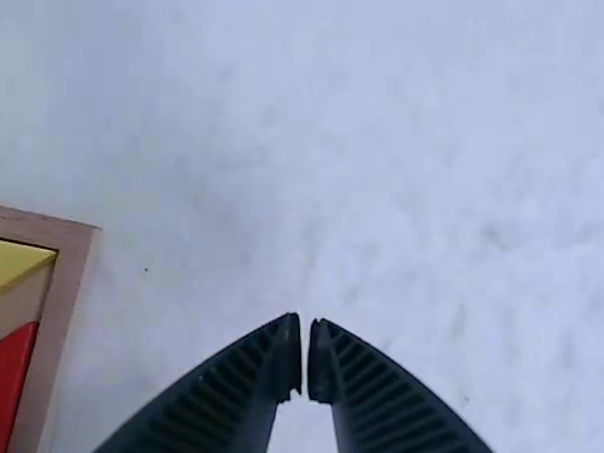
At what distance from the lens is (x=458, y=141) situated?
191mm

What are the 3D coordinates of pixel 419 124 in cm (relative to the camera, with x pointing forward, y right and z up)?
(19.2, 4.2, 3.6)

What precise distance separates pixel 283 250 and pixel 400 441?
0.338 feet

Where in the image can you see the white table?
(470, 142)

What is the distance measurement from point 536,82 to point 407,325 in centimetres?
9.9

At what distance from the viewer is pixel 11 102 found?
194 millimetres

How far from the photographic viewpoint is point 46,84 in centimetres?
19.5

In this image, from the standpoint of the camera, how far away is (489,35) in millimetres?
197

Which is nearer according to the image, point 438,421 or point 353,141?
point 438,421

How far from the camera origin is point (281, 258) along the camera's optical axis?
0.184m

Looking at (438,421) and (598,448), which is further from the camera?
(598,448)

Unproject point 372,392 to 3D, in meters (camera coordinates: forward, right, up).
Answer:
(0.101, 0.013, -0.032)

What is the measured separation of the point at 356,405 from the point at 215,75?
0.136 m

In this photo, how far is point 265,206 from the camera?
187 mm

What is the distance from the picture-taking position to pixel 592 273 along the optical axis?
182mm

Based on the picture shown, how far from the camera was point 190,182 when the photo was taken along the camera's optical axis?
7.44 inches

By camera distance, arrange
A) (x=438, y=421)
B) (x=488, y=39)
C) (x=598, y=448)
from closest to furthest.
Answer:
(x=438, y=421) → (x=598, y=448) → (x=488, y=39)

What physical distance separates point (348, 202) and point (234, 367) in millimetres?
91
